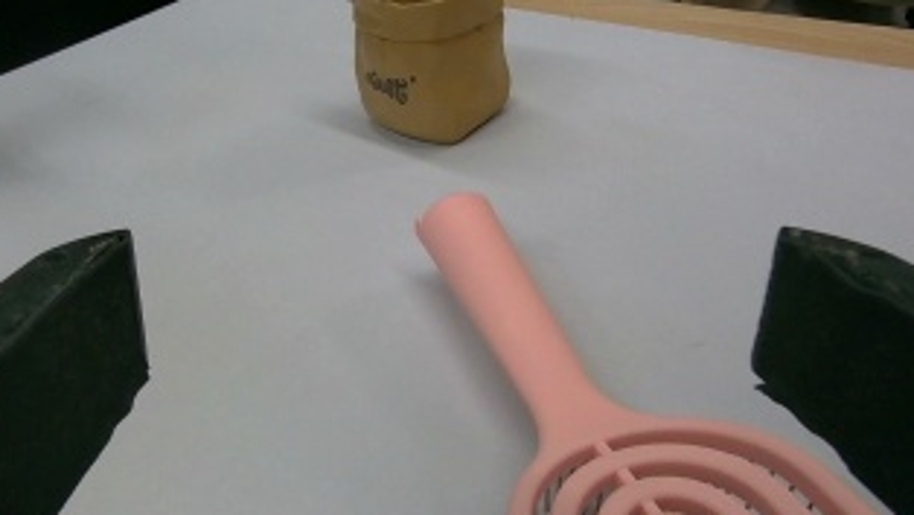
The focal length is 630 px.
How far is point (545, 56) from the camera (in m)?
0.395
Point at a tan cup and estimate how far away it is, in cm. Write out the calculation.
Pixel: (429, 48)
Edges: (355, 53), (500, 46)
Size in the image = √((500 − 355)² + (53 − 46)²) = 145 px
Real size ≈ 7.4 cm
Distance from the camera = focal length × real size / size in the image = 630 × 7.4 / 145 = 32.2 cm
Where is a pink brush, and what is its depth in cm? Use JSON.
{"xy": [644, 484], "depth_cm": 14.2}
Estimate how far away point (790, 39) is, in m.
0.397
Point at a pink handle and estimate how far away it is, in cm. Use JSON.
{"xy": [461, 231], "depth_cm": 22.0}
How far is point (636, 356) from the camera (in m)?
0.206
